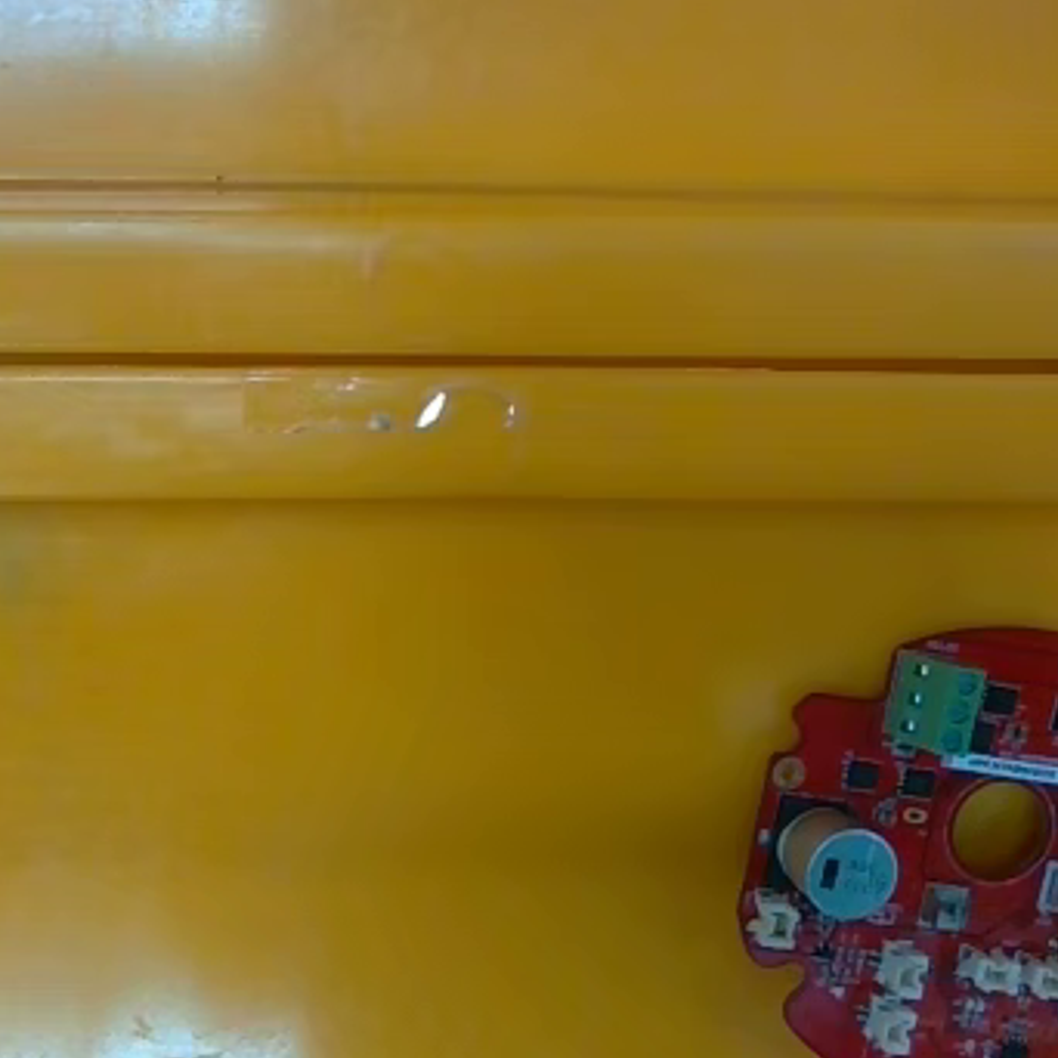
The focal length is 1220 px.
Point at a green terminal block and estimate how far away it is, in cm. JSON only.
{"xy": [920, 703], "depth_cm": 21.5}
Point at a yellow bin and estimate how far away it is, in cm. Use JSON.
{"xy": [276, 471], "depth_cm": 14.1}
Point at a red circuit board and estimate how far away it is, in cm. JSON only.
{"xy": [951, 985], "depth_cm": 22.5}
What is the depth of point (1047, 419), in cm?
14.1
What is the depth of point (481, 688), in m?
0.22
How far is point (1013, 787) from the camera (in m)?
0.22
